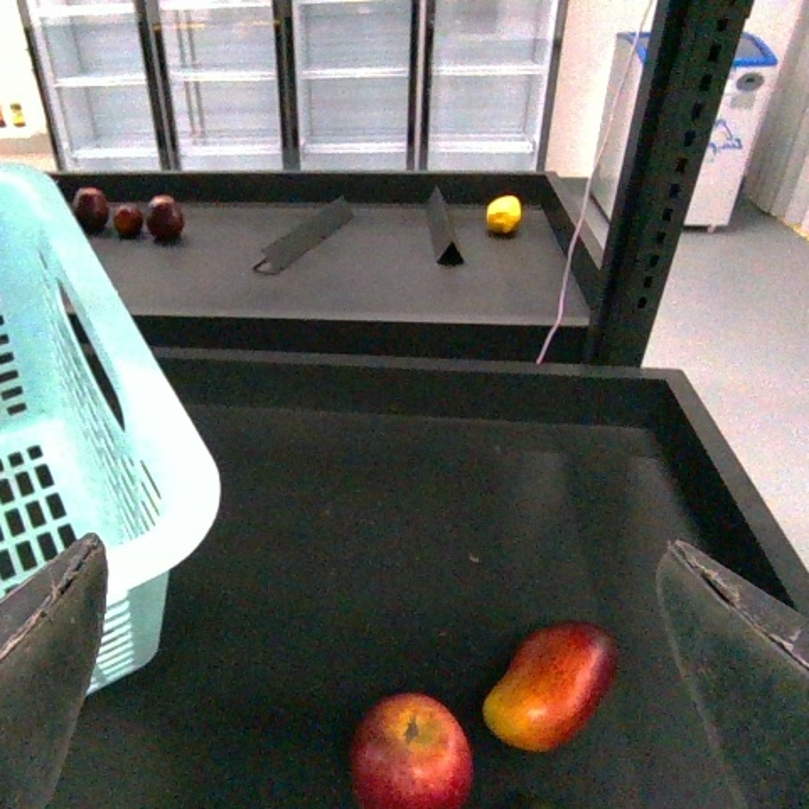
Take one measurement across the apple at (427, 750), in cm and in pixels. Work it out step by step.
True span: about 7.4 cm
Endpoints: (351, 750), (469, 750)
Apparent span = 469 - 351 = 118 px
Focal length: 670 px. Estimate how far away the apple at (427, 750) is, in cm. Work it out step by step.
Depth = focal length * true span / apparent span = 670 * 7.4 / 118 = 42.0 cm
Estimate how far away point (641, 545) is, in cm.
63.7
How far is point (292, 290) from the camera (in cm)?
110.8
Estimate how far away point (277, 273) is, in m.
1.169
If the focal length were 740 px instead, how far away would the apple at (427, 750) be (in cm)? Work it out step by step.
Depth = focal length * true span / apparent span = 740 * 7.4 / 118 = 46.4 cm
